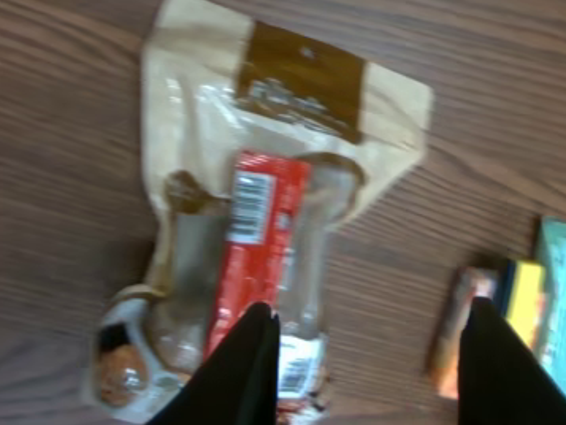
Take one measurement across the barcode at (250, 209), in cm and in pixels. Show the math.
Actual size ~ 3.3 cm
Opposite edges: (246, 243), (255, 173)
Apparent size = sqrt((255 - 246)**2 + (243 - 173)**2) = 71 px
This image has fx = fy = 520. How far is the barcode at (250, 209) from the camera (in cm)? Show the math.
Distance from the camera = focal length * actual size / apparent size = 520 * 3.3 / 71 = 24.2 cm
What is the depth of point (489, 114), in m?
0.324
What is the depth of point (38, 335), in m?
0.259
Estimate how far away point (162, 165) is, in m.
0.256
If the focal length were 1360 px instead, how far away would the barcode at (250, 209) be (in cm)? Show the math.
Distance from the camera = focal length * actual size / apparent size = 1360 * 3.3 / 71 = 63.2 cm
